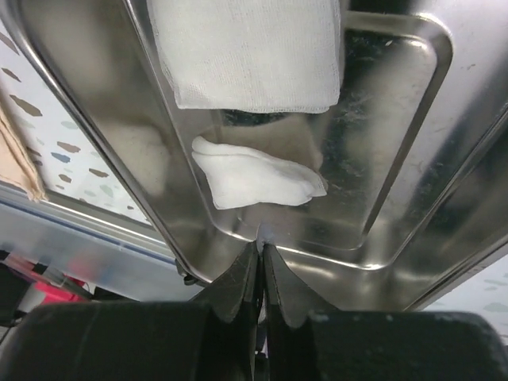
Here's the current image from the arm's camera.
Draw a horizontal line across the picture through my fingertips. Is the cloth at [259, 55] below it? No.
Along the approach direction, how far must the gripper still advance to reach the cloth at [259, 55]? The cloth at [259, 55] is 0.027 m ahead.
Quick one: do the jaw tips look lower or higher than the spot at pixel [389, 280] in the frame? The jaw tips are higher in the frame.
